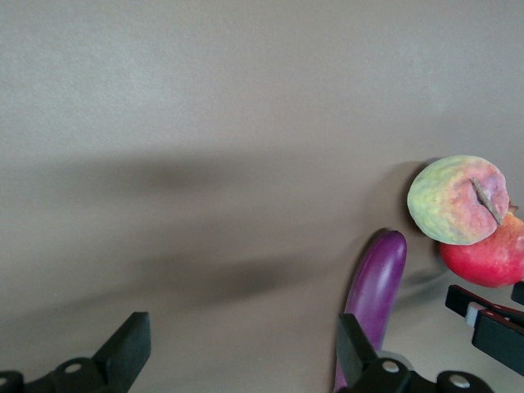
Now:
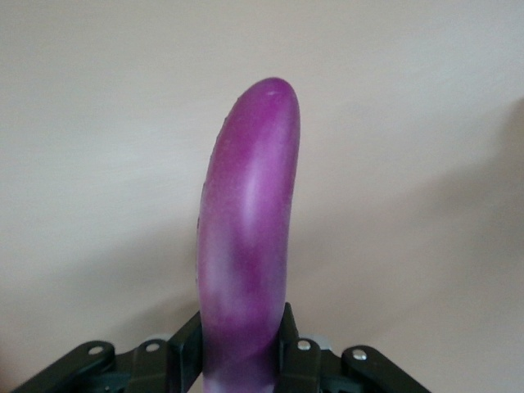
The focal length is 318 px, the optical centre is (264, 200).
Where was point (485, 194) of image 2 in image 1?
[323, 253]
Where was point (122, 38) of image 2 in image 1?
out of view
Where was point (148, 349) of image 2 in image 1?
on the gripper
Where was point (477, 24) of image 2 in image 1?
[372, 85]
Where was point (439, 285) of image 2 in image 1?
[250, 327]
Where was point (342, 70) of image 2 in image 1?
[205, 97]
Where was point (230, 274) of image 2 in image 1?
moved
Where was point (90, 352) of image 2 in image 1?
on the gripper
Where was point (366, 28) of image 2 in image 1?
[248, 56]
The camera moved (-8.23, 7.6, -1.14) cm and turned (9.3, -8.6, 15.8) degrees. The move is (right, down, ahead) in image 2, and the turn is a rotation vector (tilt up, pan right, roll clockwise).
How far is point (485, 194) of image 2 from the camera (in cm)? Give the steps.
In image 1: (323, 253)
Lens distortion: small
Corrected for the turn = (323, 253) rotated by (-9.3, 8.6, -15.8) degrees = (398, 284)
Parallax in y = 284 - 194 = 90 px
Pixels from centre = 284 - 200 = 84 px
Depth = (focal length * move down - pixels from centre * move ahead) / parallax = (318 * 7.6 - 84 * (-1.14)) / 90 = (2416.8 - (-95.76)) / 90 = 2512.56 / 90 = 27.9 cm
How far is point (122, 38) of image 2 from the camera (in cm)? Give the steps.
In image 1: out of view, so can't triangulate
Depth by eye: about 21.4 cm
